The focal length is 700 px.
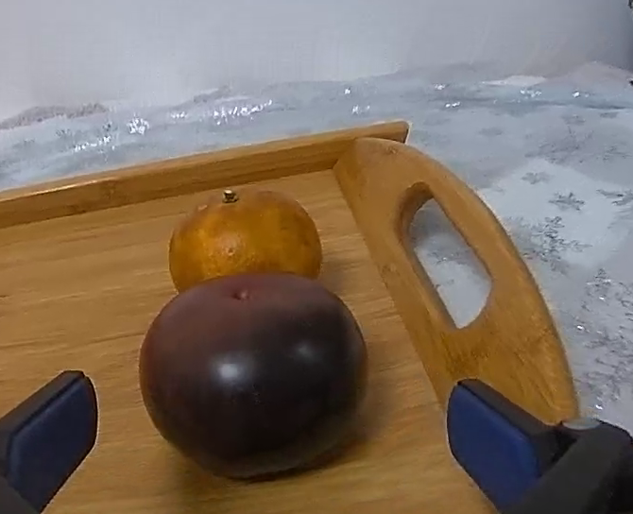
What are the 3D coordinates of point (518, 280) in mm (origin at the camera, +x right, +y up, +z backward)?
(62, -7, -210)

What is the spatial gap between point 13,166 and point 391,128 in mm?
269

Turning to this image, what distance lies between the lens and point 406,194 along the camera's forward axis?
29.0 centimetres

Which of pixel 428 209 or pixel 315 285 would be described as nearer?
pixel 315 285

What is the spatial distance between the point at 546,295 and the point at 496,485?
0.542 feet

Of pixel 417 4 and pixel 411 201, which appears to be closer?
pixel 411 201

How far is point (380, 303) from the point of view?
260mm

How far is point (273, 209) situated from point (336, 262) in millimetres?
56

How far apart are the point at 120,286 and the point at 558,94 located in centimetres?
33.4

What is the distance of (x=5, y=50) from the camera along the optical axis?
60.6 centimetres

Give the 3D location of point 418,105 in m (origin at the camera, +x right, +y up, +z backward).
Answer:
(0.071, 0.104, -0.477)

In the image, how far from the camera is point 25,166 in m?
0.455

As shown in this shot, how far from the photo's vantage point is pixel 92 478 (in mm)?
199

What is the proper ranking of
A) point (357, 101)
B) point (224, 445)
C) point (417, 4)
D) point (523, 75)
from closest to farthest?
point (224, 445), point (357, 101), point (523, 75), point (417, 4)

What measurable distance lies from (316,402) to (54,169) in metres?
0.334

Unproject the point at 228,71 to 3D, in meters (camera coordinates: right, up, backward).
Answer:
(-0.082, 0.174, -0.641)

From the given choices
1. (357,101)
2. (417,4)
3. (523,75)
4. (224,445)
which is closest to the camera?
(224,445)

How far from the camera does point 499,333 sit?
206mm

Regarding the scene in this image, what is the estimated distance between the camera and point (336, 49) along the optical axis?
2.105 feet

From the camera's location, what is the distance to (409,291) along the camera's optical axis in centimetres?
25.5

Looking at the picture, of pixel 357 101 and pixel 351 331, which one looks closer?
pixel 351 331

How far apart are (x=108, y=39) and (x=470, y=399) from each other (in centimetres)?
58.3

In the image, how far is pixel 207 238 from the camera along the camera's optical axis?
9.22 inches
